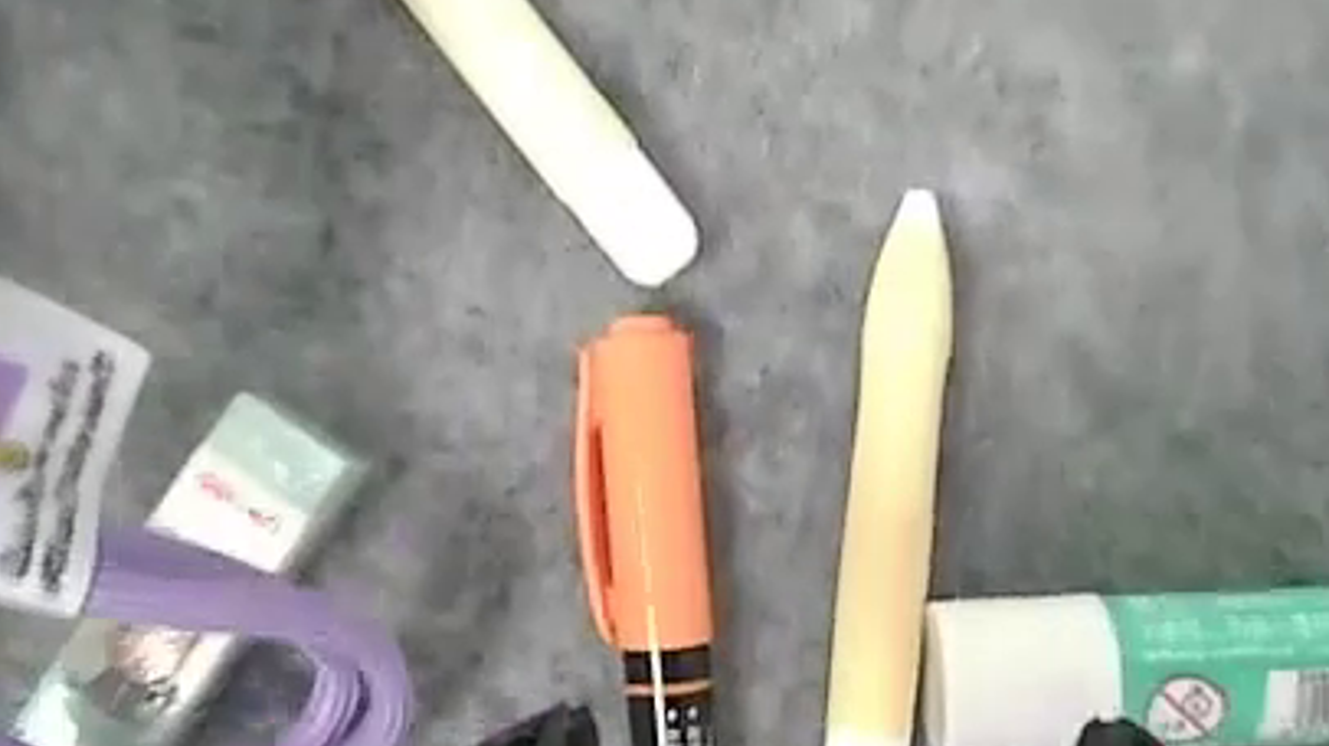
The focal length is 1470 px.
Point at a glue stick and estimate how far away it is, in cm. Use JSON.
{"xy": [1268, 662], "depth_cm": 17.7}
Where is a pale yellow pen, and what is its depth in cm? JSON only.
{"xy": [463, 8], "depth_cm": 18.5}
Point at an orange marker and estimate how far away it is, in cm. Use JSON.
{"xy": [662, 711], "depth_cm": 18.4}
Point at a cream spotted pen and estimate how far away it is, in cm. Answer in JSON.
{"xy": [875, 580], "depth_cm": 18.5}
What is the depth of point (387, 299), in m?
0.192
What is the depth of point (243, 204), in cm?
19.2
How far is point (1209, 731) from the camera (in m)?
0.179
